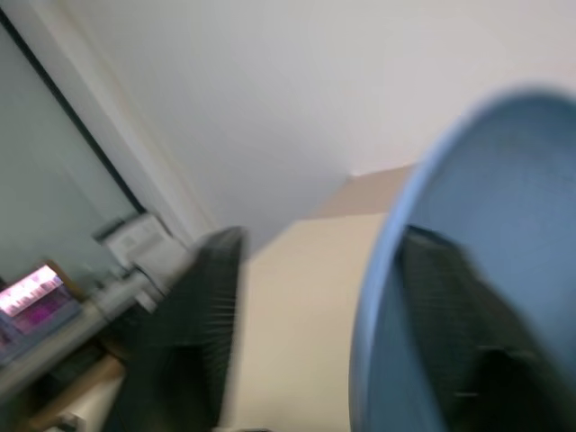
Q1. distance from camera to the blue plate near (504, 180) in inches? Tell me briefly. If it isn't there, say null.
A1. Depth: 5.0 inches.

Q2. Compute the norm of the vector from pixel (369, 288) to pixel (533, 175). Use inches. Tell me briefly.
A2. Just about 3.7 inches.

